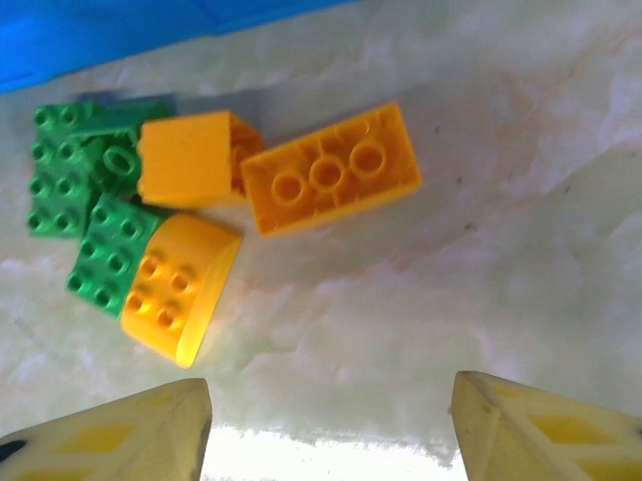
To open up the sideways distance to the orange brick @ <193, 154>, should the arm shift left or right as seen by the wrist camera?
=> right
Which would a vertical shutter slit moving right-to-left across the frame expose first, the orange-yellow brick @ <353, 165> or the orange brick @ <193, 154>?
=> the orange-yellow brick
